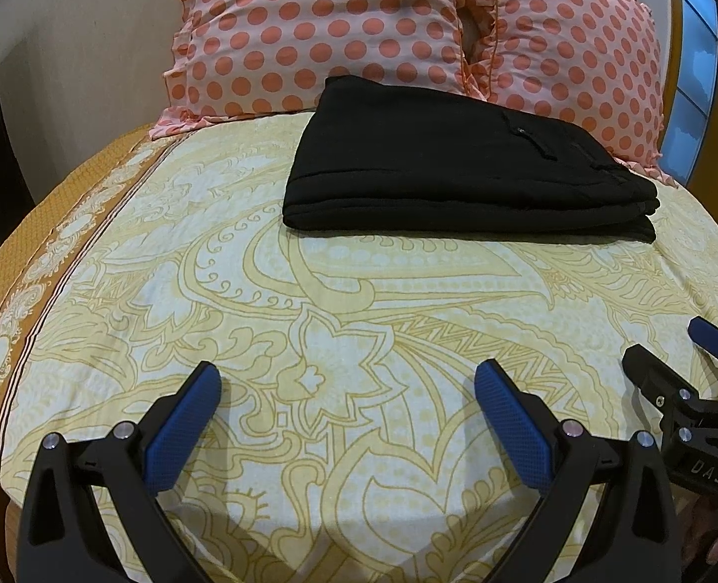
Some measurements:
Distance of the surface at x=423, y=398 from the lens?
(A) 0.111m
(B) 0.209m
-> (A) 0.111m
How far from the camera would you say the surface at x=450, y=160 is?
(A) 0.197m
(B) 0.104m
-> (A) 0.197m
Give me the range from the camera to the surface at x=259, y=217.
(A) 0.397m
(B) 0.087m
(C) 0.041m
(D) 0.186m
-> (D) 0.186m
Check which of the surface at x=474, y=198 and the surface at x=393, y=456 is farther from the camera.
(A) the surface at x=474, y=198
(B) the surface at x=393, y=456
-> (A) the surface at x=474, y=198
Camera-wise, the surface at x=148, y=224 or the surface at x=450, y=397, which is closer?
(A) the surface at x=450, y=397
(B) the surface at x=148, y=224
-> (A) the surface at x=450, y=397
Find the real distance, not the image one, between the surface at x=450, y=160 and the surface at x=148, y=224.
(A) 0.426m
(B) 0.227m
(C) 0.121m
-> (B) 0.227m
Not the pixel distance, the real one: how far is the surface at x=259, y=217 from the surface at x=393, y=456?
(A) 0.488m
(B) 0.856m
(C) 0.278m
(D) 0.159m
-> (D) 0.159m
